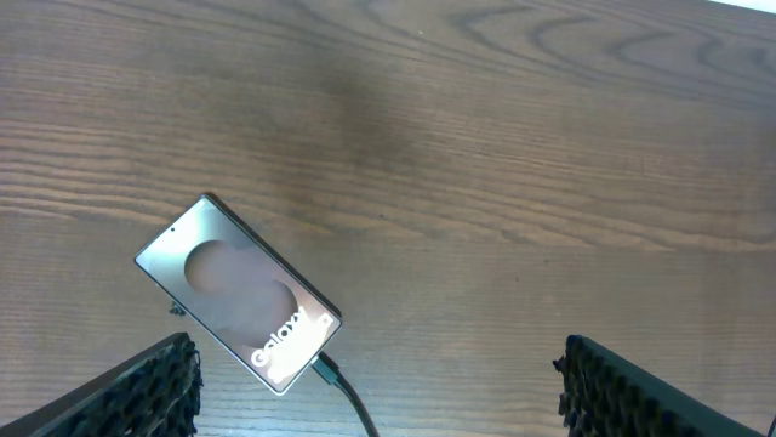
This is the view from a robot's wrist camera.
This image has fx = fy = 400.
How big is the sideways gap from the hand to the phone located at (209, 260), and which way? Answer: About 15.2cm left, I think.
If the hand keeps moving straight where it points, how far until the fingertips are level with the phone? Answer: 20.9cm forward.
